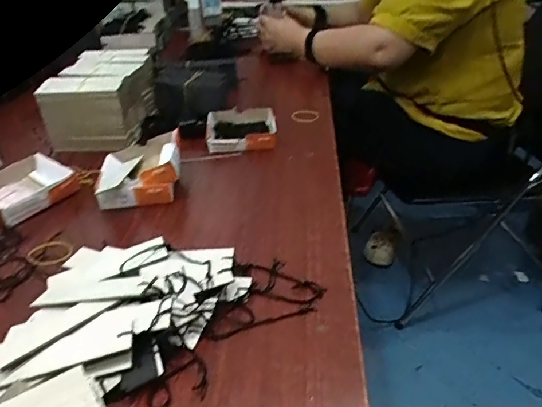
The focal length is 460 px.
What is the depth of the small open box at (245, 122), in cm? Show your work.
Opposite edges: (205, 133), (276, 126)
Actual size ≈ 12.5 cm
Size in pixels = √((276 − 205)² + (133 − 126)²) = 71 px
Distance from the camera = focal length × actual size ÷ size in pixels = 460 × 12.5 ÷ 71 = 81.0 cm
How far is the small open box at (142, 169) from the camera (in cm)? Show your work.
Opposite edges: (100, 169), (180, 169)
Actual size ≈ 11.6 cm
Size in pixels = 180 − 100 = 80 px
Distance from the camera = focal length × actual size ÷ size in pixels = 460 × 11.6 ÷ 80 = 66.7 cm
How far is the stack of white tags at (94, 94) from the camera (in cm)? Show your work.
Opposite edges: (35, 100), (154, 100)
Actual size ≈ 21.5 cm
Size in pixels = 154 − 35 = 119 px
Distance from the camera = focal length × actual size ÷ size in pixels = 460 × 21.5 ÷ 119 = 83.1 cm
